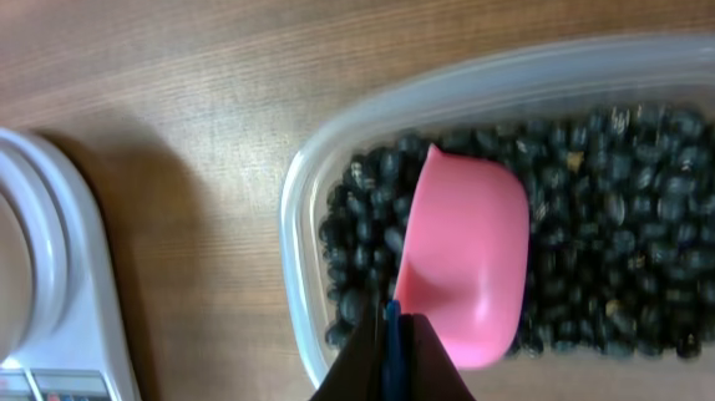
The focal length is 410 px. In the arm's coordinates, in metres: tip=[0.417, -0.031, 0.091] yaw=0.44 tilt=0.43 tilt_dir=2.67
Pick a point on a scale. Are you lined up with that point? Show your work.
Scale: at (65, 371)
Spot straight below the gripper: (416, 297)
Error right in the image: about -0.244 m
Error up in the image: about -0.100 m
Image right, in the arm's axes = (cos(yaw), sin(yaw)) = (cos(0.44), sin(0.44)) = (0.905, 0.426)
Image up, in the arm's axes = (-sin(yaw), cos(yaw)) = (-0.426, 0.905)
Move = error right * image right + error up * image up = -0.244 * (0.905, 0.426) + (-0.100) * (-0.426, 0.905) = (-0.178, -0.194) m
New position = tip + move = (0.417, -0.031) + (-0.178, -0.194) = (0.239, -0.225) m
Length of the move = sqrt((-0.178)^2 + (-0.194)^2) = 0.263 m
Lined up (within 0.02 m)? 0.263 >= 0.02, so no
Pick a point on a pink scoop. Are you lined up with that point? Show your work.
Pink scoop: at (461, 279)
Spot straight below the gripper: (416, 297)
Error right in the image: about 0.012 m
Error up in the image: about 0.004 m
Image right, in the arm's axes = (cos(yaw), sin(yaw)) = (cos(0.44), sin(0.44)) = (0.905, 0.426)
Image up, in the arm's axes = (-sin(yaw), cos(yaw)) = (-0.426, 0.905)
Move = error right * image right + error up * image up = 0.012 * (0.905, 0.426) + 0.004 * (-0.426, 0.905) = (0.009, 0.009) m
New position = tip + move = (0.417, -0.031) + (0.009, 0.009) = (0.426, -0.022) m
Length of the move = sqrt(0.009^2 + 0.009^2) = 0.013 m
Lined up (within 0.02 m)? 0.013 < 0.02, so yes
